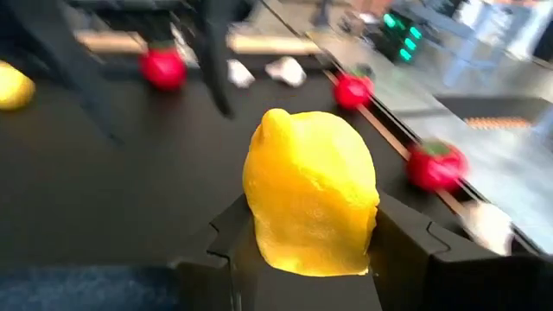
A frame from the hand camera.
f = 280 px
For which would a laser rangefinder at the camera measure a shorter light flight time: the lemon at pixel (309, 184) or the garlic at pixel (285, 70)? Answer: the lemon
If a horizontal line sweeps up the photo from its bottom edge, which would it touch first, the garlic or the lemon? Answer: the lemon
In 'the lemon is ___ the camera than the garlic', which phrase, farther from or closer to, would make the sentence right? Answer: closer to
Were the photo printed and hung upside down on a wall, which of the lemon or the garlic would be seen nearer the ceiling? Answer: the lemon
